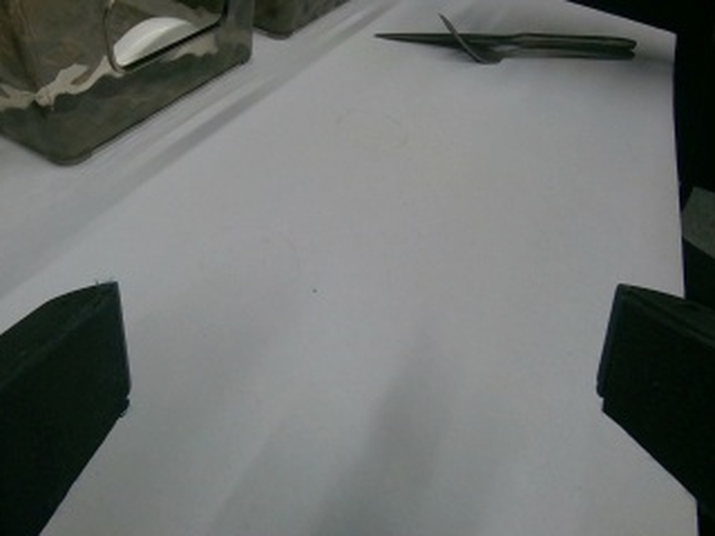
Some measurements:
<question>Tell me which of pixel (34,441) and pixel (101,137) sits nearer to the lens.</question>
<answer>Pixel (34,441).</answer>
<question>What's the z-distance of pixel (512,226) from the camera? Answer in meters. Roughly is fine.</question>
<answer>Approximately 0.23 m.</answer>
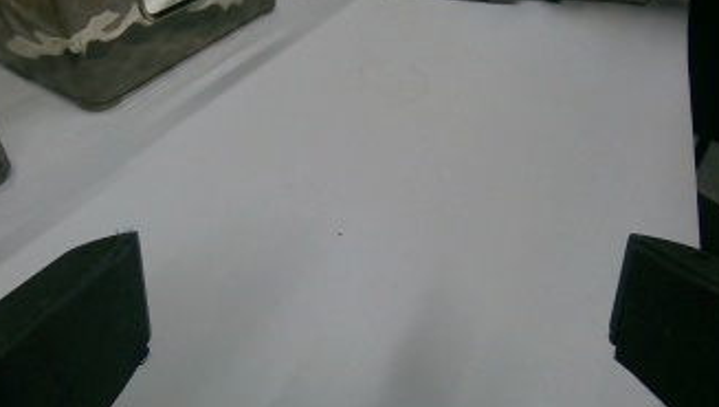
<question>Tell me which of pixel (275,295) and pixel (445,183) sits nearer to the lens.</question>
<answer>Pixel (275,295).</answer>
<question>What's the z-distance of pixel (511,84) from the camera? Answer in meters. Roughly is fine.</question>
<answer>Approximately 0.29 m.</answer>
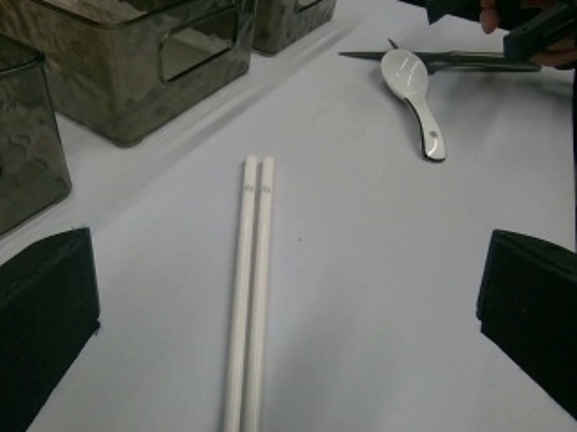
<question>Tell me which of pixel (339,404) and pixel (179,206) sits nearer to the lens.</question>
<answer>Pixel (339,404).</answer>
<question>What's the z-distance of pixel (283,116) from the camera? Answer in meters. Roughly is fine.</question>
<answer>Approximately 0.29 m.</answer>
